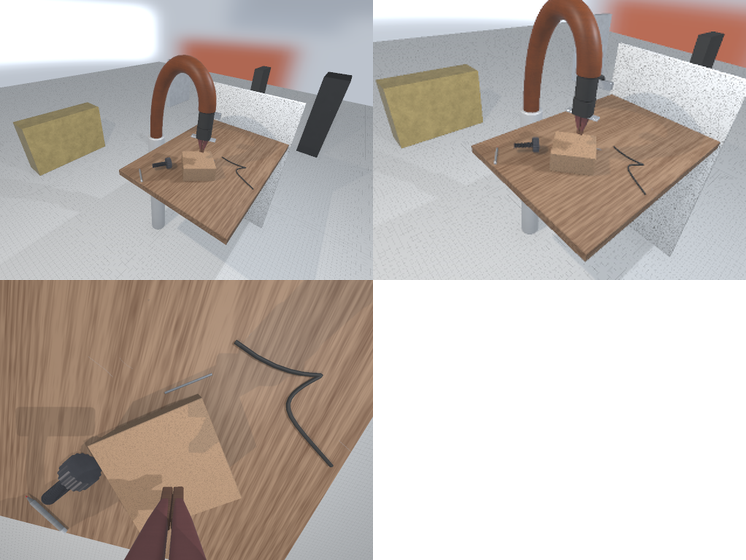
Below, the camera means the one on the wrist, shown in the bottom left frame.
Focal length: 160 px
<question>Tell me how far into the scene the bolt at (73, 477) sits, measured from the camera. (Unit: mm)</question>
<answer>190 mm</answer>
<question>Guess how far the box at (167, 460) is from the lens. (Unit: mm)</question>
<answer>166 mm</answer>
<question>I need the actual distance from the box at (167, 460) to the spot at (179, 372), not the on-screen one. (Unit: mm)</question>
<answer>114 mm</answer>
